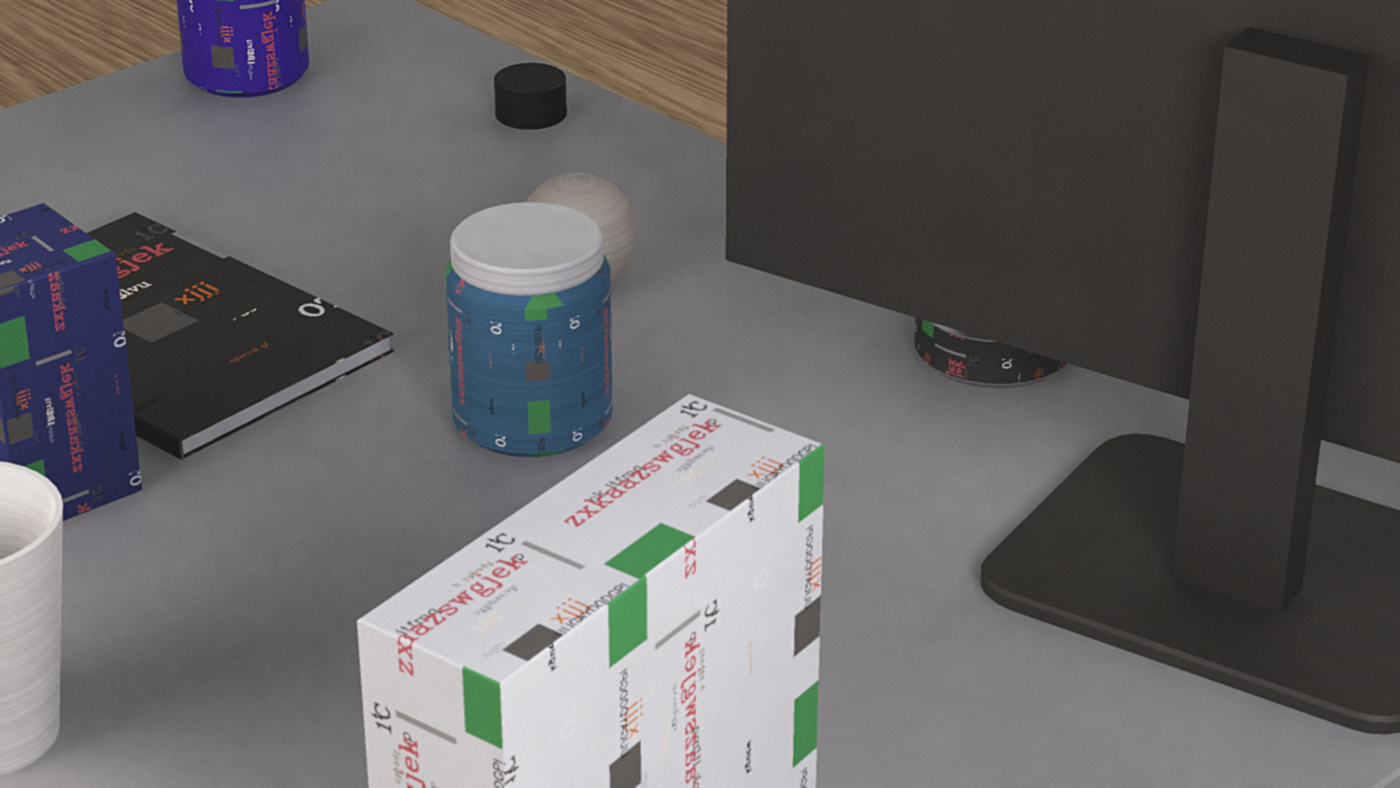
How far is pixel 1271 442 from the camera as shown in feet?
4.30

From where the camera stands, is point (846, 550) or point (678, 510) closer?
point (678, 510)

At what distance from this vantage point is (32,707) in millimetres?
1251

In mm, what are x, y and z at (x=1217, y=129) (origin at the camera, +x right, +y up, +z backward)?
(222, 114, -1256)

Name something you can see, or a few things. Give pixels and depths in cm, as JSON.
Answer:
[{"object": "jar", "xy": [529, 329], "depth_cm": 144.0}]

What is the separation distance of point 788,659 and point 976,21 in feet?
1.24

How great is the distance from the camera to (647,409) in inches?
60.04

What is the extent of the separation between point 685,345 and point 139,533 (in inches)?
12.74

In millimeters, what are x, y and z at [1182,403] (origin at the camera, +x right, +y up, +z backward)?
(252, -5, -1531)

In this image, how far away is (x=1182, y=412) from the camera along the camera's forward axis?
4.997 feet

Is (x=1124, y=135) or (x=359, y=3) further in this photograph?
(x=359, y=3)

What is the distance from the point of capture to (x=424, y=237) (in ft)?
5.55

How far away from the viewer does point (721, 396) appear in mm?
1537

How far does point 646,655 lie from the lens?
997 mm

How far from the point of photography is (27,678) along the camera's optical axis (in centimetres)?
123.9

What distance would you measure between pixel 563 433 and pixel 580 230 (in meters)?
0.10

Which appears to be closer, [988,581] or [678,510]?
[678,510]

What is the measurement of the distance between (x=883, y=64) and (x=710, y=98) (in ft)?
8.35
